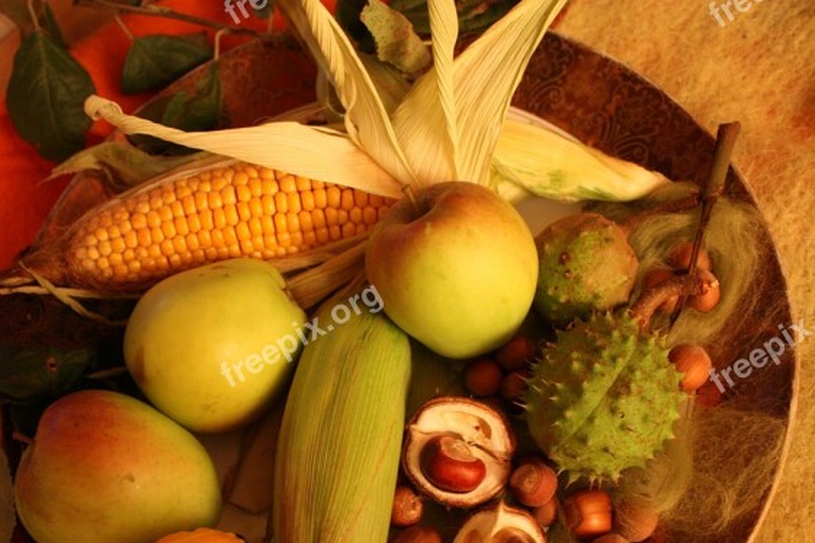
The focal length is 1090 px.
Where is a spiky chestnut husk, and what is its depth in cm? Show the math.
Position in the image: (603, 398)
Opposite edges: (571, 479), (632, 320)
Size in pixels = sqrt((632 - 571)^2 + (479 - 320)^2) = 170 px
Physical size ≈ 6.1 cm
Depth = focal length * physical size / size in pixels = 1090 * 6.1 / 170 = 39.1 cm
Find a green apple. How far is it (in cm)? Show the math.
Position in the image: (112, 479)
Opposite edges: (13, 482), (217, 476)
Size in pixels = sqrt((217 - 13)^2 + (482 - 476)^2) = 204 px
Physical size ≈ 7.5 cm
Depth = focal length * physical size / size in pixels = 1090 * 7.5 / 204 = 40.1 cm
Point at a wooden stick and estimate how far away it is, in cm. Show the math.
Position in the image: (711, 196)
Opposite edges: (673, 325), (734, 121)
Size in pixels = sqrt((734 - 673)^2 + (325 - 121)^2) = 213 px
Physical size ≈ 8.4 cm
Depth = focal length * physical size / size in pixels = 1090 * 8.4 / 213 = 43.0 cm
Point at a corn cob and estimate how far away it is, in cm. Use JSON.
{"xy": [336, 501], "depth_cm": 39.8}
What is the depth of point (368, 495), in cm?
40.2
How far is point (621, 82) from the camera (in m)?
0.47
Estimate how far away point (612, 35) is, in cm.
53.9
